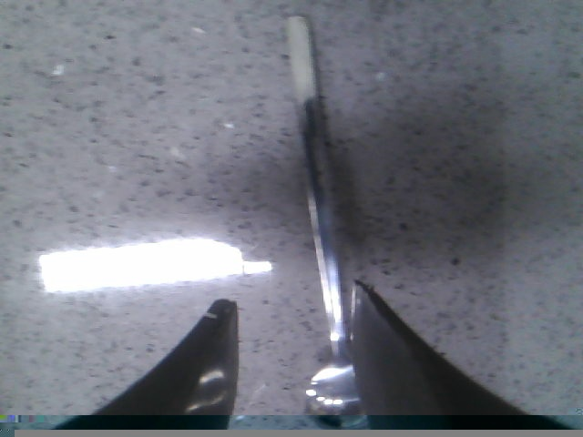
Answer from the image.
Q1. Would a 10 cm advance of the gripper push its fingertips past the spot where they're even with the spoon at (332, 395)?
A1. yes

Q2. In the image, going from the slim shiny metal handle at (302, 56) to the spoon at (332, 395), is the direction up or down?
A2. down

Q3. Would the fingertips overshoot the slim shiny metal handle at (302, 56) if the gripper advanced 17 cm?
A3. yes

